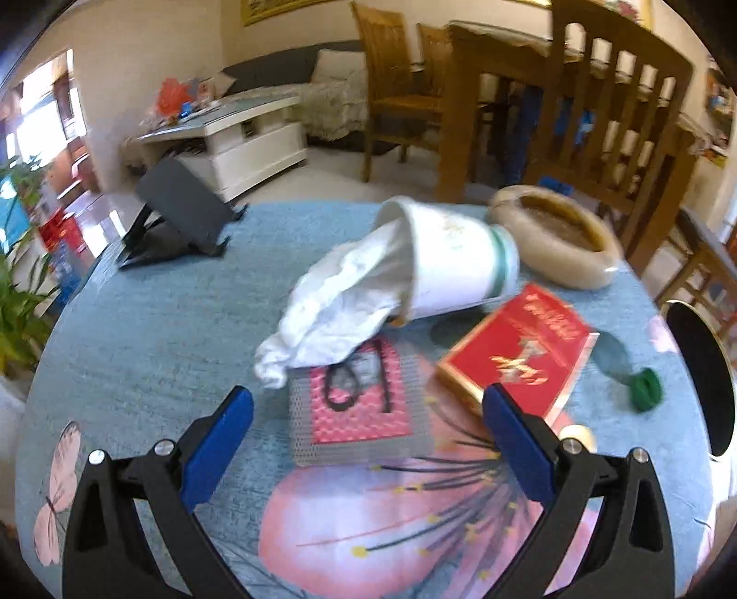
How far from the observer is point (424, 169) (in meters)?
1.41

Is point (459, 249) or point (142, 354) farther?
point (142, 354)

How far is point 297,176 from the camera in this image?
1372mm

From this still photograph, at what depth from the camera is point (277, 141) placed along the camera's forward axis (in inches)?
49.25

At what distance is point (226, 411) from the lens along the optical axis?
0.09 meters

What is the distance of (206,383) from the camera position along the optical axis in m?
0.14

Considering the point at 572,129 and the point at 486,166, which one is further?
the point at 486,166

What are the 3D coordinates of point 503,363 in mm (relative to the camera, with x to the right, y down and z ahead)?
(67, 29, 129)

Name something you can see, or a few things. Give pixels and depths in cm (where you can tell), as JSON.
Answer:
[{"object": "folding stand", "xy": [178, 217], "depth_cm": 17.8}, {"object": "mesh-edged packet", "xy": [359, 410]}, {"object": "table", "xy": [152, 323], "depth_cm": 16.3}, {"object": "crumpled tissue", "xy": [336, 314], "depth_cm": 11.5}, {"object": "ashtray", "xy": [558, 244], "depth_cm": 17.5}, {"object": "bottle cap", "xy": [645, 396]}]

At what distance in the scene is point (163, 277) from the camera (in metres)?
0.19

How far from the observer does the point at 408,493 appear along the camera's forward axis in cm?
10.6

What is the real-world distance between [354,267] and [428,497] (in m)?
0.11

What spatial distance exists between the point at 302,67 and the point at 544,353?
9.063ft

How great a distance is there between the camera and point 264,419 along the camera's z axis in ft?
0.42

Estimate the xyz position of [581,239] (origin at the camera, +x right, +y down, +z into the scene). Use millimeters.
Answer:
(208, -65, 216)

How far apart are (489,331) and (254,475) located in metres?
0.14

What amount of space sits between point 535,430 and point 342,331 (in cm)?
8.2

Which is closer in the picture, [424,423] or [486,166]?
[424,423]
